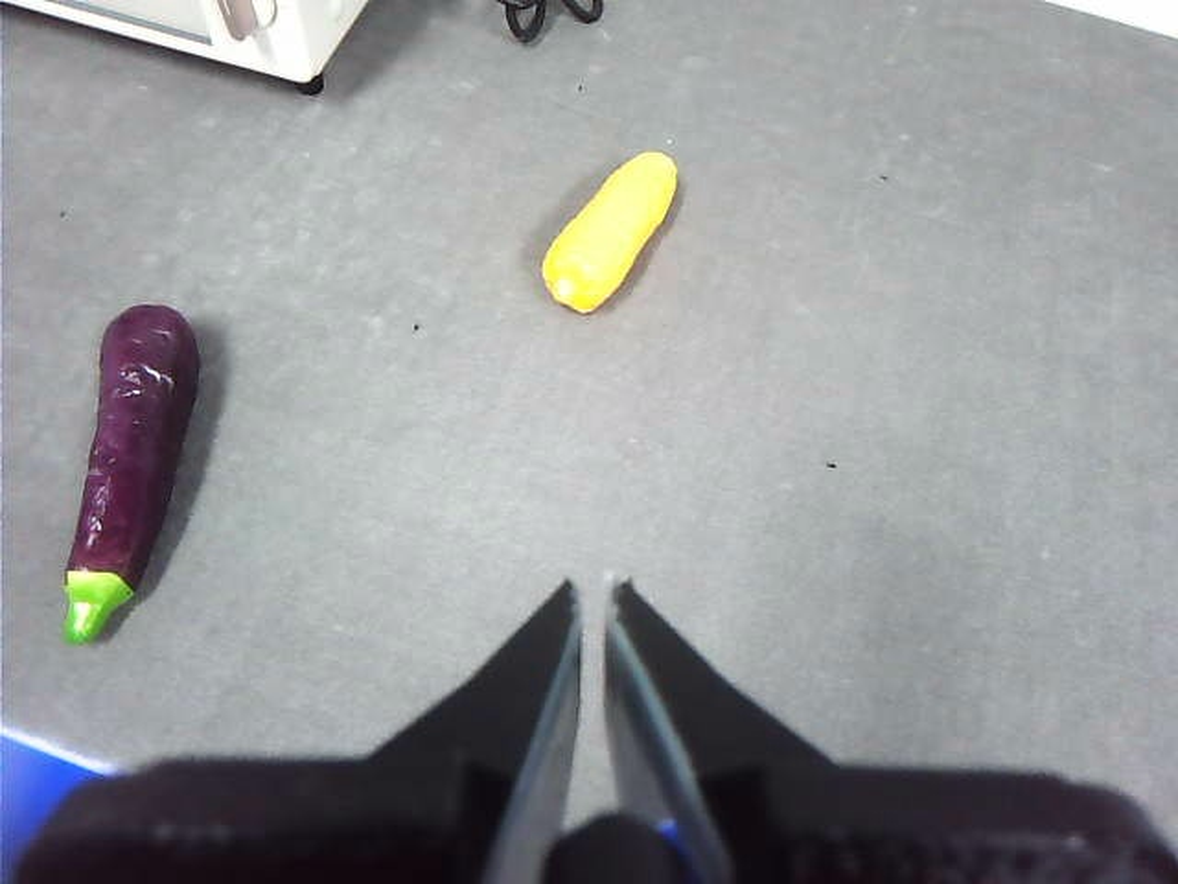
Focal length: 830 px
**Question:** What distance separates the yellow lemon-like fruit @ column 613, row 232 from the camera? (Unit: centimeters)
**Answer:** 47.8 centimeters from the camera.

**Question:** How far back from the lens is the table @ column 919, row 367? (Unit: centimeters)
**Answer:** I'd estimate 50.9 centimeters.

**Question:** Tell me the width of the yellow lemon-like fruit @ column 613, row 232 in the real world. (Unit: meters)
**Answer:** I'd estimate 0.043 meters.

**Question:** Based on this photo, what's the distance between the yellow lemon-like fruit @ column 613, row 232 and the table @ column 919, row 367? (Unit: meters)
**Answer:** I'd say 0.204 meters.

